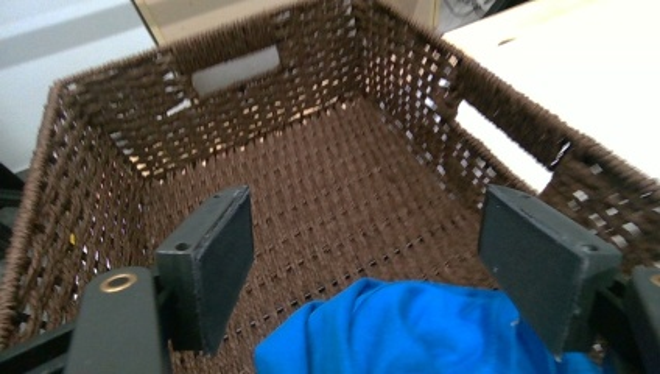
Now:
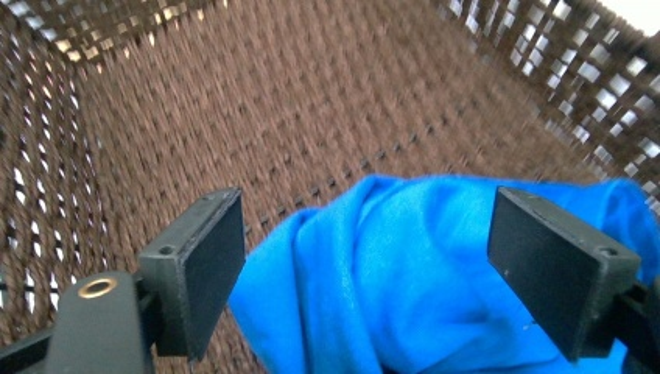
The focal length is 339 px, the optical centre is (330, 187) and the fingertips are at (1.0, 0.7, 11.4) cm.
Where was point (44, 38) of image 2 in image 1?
[129, 161]
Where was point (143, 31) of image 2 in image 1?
[199, 158]
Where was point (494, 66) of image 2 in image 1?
[457, 201]
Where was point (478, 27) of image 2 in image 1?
[445, 172]
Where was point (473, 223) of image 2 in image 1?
[441, 319]
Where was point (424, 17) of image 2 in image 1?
[406, 163]
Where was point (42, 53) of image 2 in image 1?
[128, 172]
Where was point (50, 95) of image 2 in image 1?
[120, 196]
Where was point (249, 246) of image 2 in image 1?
[266, 331]
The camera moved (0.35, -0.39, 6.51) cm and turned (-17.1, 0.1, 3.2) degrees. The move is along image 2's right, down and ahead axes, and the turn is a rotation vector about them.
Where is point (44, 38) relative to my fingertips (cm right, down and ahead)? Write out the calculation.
Same point in image 1: (129, 161)
Lens distortion: small
Without the rotation = (129, 161) rotated by (17.1, -0.1, -3.2) degrees = (111, 66)
Shift in x = 111 - 44 = 67 px
Pixels from centre = 111 - 330 = -219 px
Depth = (focal length * move right - pixels from centre * move ahead) / shift = (339 * 0.35 - (-219) * 6.51) / 67 = (118.65 - (-1425.69)) / 67 = 1544.34 / 67 = 23.0 cm
Right of the camera: about -19.6 cm
Down from the camera: about -10.3 cm
Offset = (right, down, depth) - fingertips = (-19.6, -10.3, 23.0) - (1.0, 0.7, 11.4) = (-20.6, -11.0, 11.6) cm
If I closed now, would that point be between the fingertips? no
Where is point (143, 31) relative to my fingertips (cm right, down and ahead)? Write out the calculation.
Same point in image 1: (199, 158)
Lens distortion: small
Without the rotation = (199, 158) rotated by (17.1, -0.1, -3.2) degrees = (185, 58)
Shift in x = 185 - 143 = 42 px
Pixels from centre = 185 - 330 = -145 px
Depth = (focal length * move right - pixels from centre * move ahead) / shift = (339 * 0.35 - (-145) * 6.51) / 42 = (118.65 - (-943.95)) / 42 = 1062.6 / 42 = 25.3 cm
Right of the camera = (x - centre x) * depth / focal length = (143 - 330) * 25.3 / 339 = -14.0 cm
Down from the camera = (y - centre y) * depth / focal length = (31 - 187) * 25.3 / 339 = -11.6 cm
Offset = (right, down, depth) - fingertips = (-14.0, -11.6, 25.3) - (1.0, 0.7, 11.4) = (-15.0, -12.3, 13.9) cm
If I closed now, would that point be between the fingertips? no
